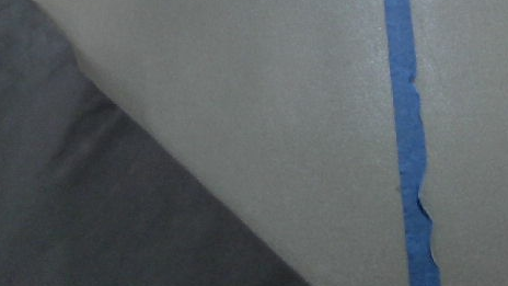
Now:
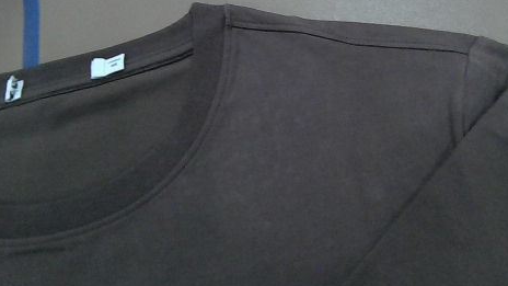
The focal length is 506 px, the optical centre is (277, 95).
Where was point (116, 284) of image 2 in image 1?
out of view
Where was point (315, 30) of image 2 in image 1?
out of view
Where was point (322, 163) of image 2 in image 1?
out of view
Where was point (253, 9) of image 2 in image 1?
out of view
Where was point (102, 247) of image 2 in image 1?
out of view
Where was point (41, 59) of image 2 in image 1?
out of view
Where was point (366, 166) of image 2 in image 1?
out of view
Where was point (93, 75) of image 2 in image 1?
out of view
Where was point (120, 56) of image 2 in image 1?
out of view
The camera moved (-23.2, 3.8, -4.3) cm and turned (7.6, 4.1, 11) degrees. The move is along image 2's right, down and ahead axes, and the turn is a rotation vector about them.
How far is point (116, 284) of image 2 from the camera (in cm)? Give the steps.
In image 1: out of view, so can't triangulate
Depth ≈ 23.3 cm
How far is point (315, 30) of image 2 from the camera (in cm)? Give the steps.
In image 1: out of view, so can't triangulate
Depth ≈ 28.0 cm
